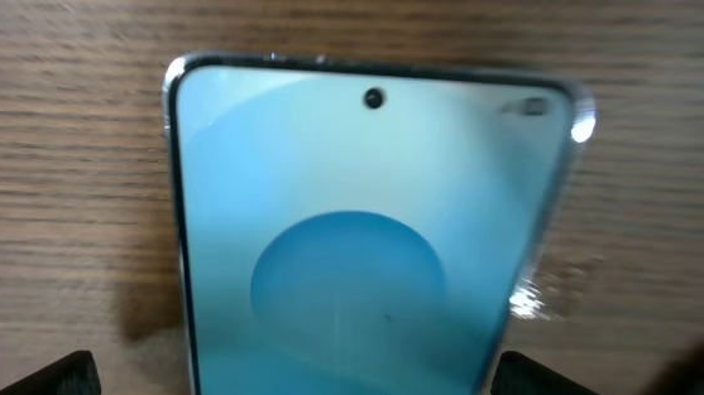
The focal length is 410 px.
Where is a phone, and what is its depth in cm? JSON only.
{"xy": [368, 172], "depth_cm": 7.5}
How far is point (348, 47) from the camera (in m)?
0.073
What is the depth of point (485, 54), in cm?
7.3
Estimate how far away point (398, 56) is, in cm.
7.4
